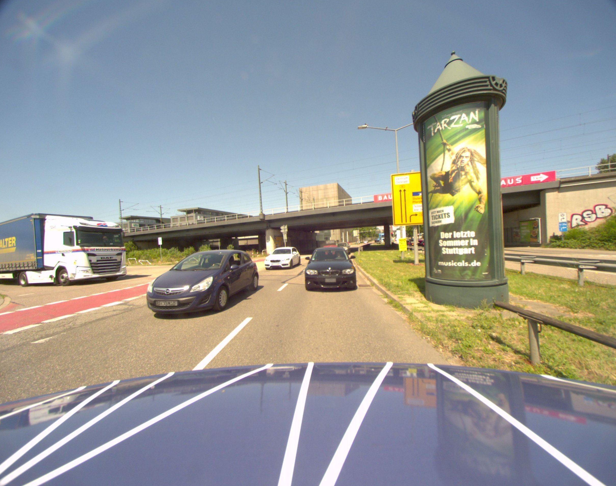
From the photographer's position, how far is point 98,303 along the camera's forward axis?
801 centimetres

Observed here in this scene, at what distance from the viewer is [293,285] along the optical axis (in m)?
9.63

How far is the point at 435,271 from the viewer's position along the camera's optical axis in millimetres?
4926

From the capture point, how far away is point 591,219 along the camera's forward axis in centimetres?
2225

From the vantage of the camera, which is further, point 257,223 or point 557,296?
point 257,223

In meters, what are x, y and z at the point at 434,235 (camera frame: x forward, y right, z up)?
(4.90, 2.69, 0.16)

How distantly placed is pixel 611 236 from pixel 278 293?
2788 cm

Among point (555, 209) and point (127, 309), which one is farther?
point (555, 209)

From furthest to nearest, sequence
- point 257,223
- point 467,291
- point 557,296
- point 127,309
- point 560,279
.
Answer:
point 257,223
point 560,279
point 127,309
point 557,296
point 467,291

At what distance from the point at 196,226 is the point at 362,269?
4269 centimetres

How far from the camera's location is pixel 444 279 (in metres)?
4.63

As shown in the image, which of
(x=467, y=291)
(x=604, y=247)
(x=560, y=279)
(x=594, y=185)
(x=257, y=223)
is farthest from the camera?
(x=257, y=223)

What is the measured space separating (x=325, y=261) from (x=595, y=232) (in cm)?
2806

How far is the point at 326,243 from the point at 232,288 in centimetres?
7211

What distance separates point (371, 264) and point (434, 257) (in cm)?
989

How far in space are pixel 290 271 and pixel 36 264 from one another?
14.1 metres

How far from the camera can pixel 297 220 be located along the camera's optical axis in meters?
38.8

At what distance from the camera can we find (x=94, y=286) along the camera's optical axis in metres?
12.6

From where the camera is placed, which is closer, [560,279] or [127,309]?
[127,309]

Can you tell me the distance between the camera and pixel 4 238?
15.3 metres

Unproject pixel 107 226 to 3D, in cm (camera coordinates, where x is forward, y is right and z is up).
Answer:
(1398, -1182, 99)

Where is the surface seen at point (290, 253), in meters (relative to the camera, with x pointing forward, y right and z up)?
(16.84, -1.21, -0.75)

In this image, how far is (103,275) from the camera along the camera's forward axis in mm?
13170
